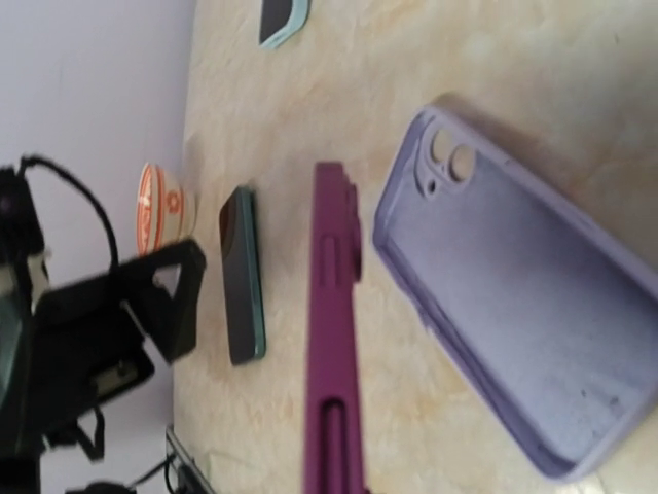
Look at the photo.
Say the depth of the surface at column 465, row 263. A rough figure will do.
About 21 cm.
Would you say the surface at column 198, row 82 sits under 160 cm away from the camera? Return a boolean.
True
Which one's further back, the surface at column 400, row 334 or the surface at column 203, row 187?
The surface at column 203, row 187.
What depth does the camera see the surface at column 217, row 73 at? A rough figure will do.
About 57 cm.
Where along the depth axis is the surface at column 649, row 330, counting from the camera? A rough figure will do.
About 14 cm.
